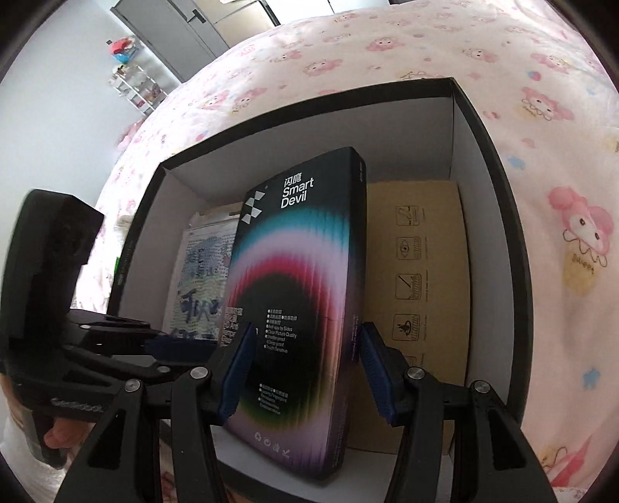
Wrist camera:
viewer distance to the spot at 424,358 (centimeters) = 12.6
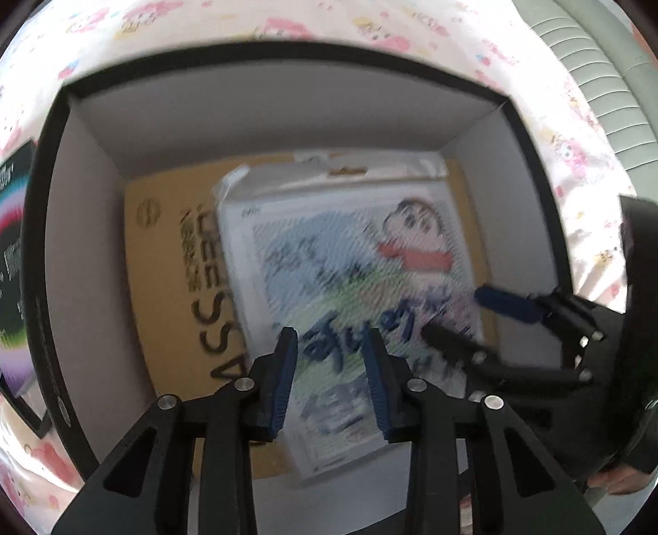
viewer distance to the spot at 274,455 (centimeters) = 13.0
